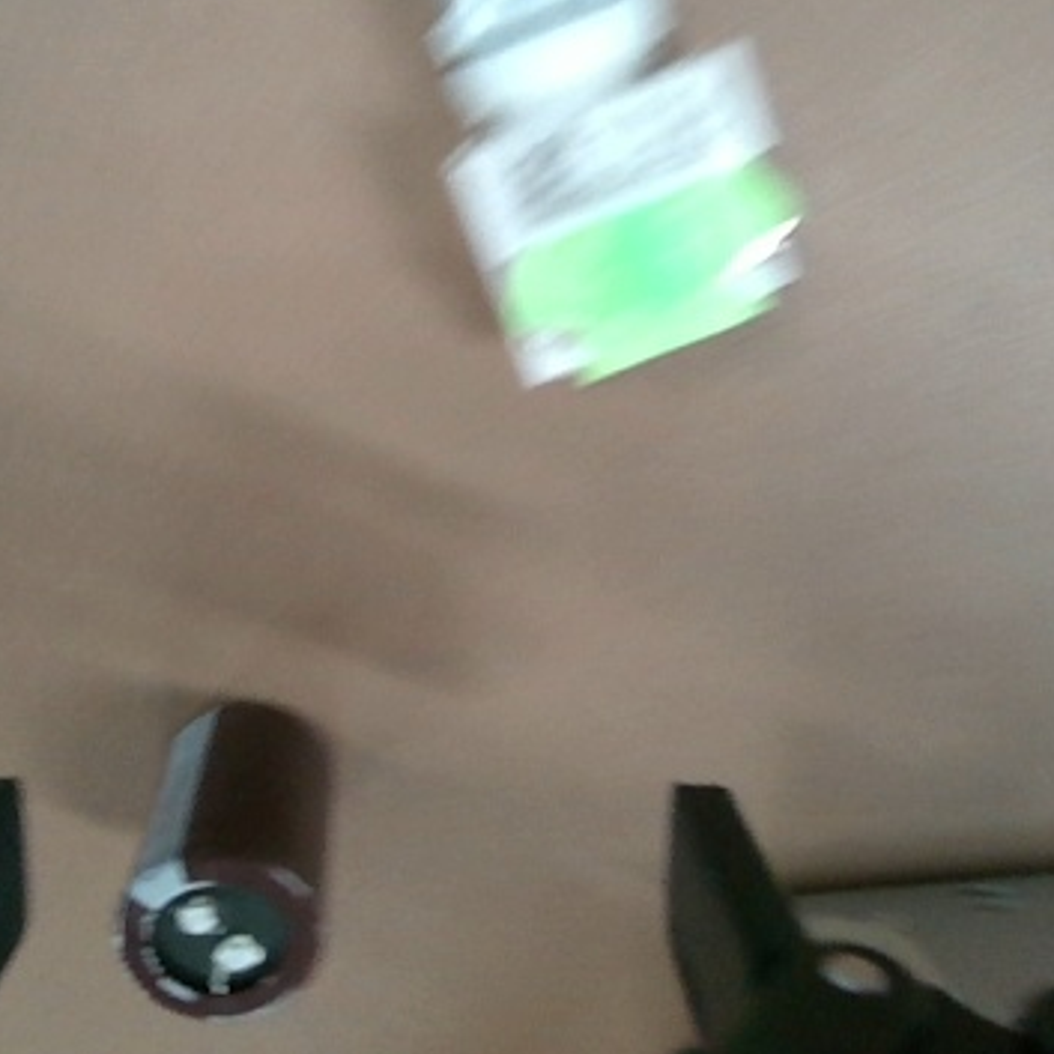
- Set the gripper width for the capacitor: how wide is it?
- 2.6 cm
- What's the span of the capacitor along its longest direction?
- 4.8 cm
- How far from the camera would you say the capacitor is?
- 16.2 cm
